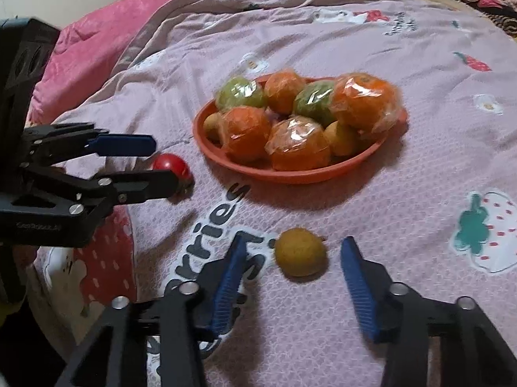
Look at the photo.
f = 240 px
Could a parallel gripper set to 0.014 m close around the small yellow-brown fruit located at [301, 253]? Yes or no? No.
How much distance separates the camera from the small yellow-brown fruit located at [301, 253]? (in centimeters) The depth is 11.1 cm.
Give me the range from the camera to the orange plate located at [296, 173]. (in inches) About 4.9 in.
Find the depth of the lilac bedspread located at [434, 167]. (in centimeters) Around 13.6 cm.
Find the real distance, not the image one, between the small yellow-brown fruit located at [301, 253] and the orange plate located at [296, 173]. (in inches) 1.6 in or so.
